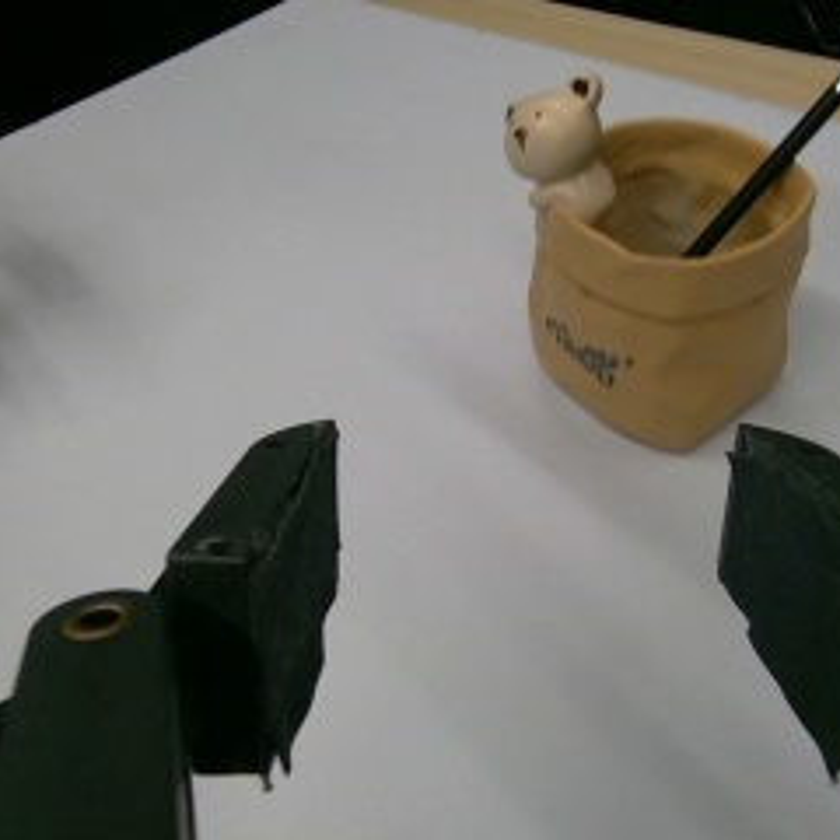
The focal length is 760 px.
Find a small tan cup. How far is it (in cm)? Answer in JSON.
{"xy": [656, 323], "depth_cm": 20.8}
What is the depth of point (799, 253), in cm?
20.7
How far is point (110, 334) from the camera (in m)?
0.350
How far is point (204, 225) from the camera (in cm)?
39.8
